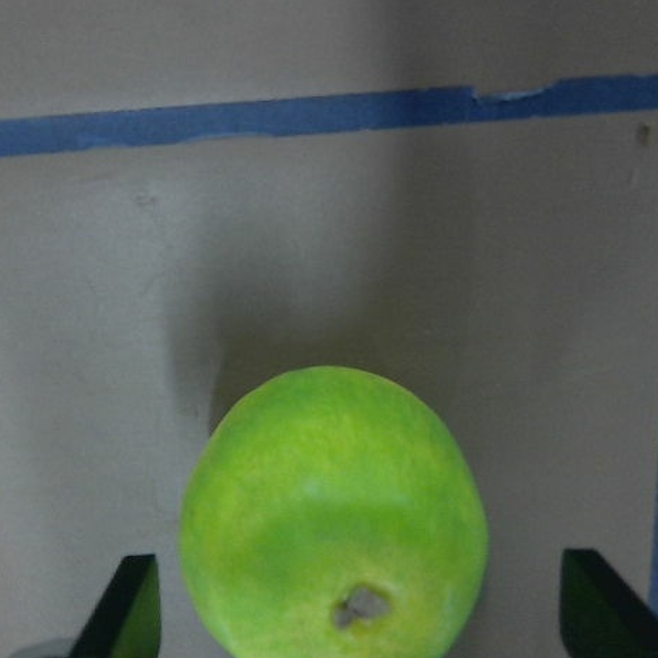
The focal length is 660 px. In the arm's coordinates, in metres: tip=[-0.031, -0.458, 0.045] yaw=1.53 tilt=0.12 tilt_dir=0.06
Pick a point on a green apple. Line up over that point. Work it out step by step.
Green apple: at (333, 522)
Spot straight below the gripper: (355, 566)
Offset right in the picture ≈ -0.006 m
Offset up in the picture ≈ 0.019 m
Picture right, in the arm's axes = (cos(yaw), sin(yaw)) = (cos(1.53), sin(1.53)) = (0.041, 0.999)
Picture up, in the arm's axes = (-sin(yaw), cos(yaw)) = (-0.999, 0.041)
Move = offset right · picture right + offset up · picture up = -0.006 · (0.041, 0.999) + 0.019 · (-0.999, 0.041) = (-0.019, -0.005) m
New position = tip + move = (-0.031, -0.458) + (-0.019, -0.005) = (-0.050, -0.463) m
Distance to move = √((-0.019)² + (-0.005)²) = 0.01965 m
Lined up before moving (within 0.02 m)? 0.01965 < 0.02, so yes
